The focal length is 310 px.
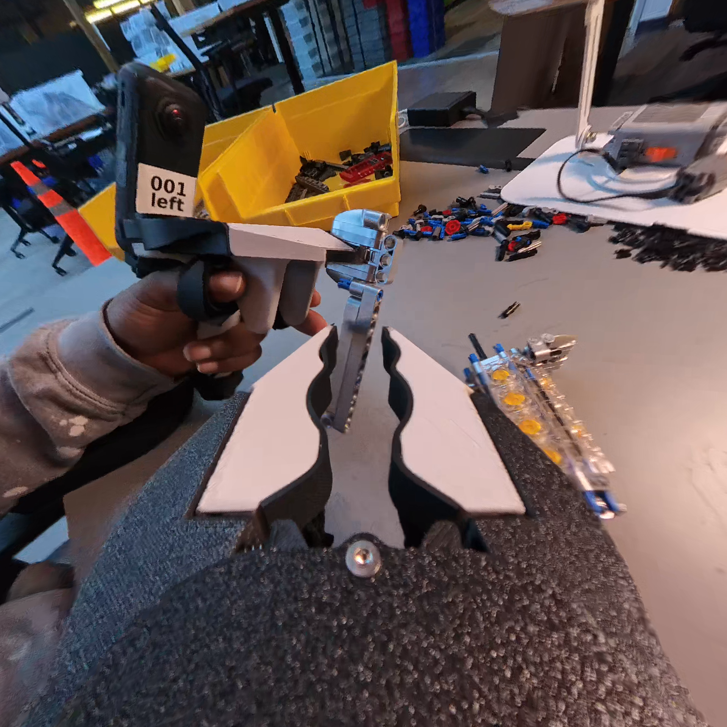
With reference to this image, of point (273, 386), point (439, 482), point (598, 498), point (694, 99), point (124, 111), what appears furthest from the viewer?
point (694, 99)

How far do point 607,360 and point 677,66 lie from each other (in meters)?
3.014

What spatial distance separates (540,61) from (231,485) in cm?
276.2

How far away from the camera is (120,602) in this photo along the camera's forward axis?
0.163 ft

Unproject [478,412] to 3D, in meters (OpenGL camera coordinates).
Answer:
(0.033, -0.014, -0.088)

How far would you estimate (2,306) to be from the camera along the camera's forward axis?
2489 mm

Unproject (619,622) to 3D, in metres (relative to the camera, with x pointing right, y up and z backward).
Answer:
(0.040, -0.041, -0.048)

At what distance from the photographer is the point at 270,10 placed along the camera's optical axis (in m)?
2.408

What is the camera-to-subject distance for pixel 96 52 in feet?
14.071

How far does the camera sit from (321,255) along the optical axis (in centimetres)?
14.9

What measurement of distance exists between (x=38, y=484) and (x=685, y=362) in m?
0.475

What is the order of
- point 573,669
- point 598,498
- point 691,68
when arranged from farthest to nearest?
point 691,68 > point 598,498 > point 573,669

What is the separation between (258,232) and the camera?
15.0cm

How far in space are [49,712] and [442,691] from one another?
5.1 cm

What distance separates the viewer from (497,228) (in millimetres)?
312

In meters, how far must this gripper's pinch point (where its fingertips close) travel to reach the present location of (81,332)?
0.195

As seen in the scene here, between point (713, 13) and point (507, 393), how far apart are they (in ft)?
6.681

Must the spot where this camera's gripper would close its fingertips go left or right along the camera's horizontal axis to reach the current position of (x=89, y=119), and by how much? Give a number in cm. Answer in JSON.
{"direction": "left", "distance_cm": 171.8}

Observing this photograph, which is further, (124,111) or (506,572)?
(124,111)

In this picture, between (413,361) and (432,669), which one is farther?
(413,361)

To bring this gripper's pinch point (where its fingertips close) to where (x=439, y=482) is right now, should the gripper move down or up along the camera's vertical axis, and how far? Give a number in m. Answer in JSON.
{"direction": "down", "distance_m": 0.041}

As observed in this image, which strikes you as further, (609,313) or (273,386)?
(609,313)

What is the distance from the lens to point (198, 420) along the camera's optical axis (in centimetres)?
26.9

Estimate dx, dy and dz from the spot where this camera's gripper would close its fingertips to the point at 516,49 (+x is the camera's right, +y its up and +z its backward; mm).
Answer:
(815, 1664, -1475)

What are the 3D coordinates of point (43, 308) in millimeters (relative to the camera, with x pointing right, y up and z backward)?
(-532, 92, -508)

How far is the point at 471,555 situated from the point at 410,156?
57.8cm

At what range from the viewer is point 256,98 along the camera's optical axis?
2.532m
